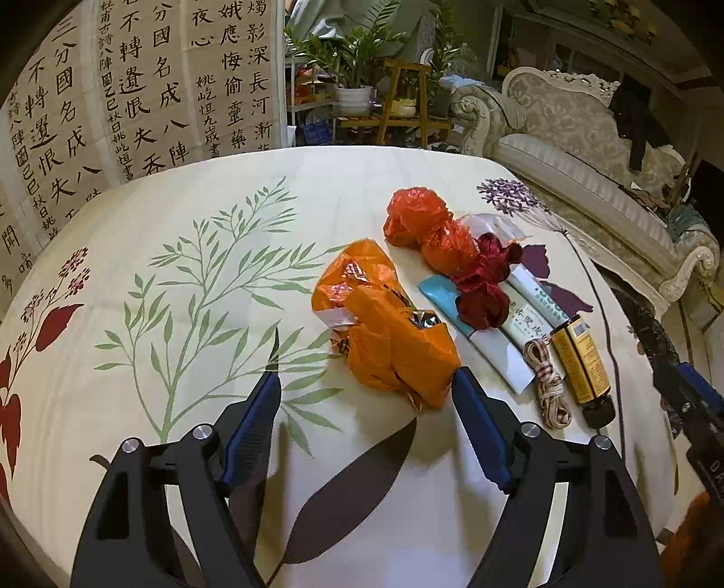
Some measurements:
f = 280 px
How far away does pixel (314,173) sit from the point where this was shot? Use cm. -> About 29.4 centimeters.
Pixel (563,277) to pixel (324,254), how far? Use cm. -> approx 20.7 centimeters
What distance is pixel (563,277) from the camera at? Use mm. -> Estimated at 202 millimeters.
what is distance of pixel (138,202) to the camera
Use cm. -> Close to 26.3 centimeters.
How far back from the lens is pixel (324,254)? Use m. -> It's 0.201 meters away.
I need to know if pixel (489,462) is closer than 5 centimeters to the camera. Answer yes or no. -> No.
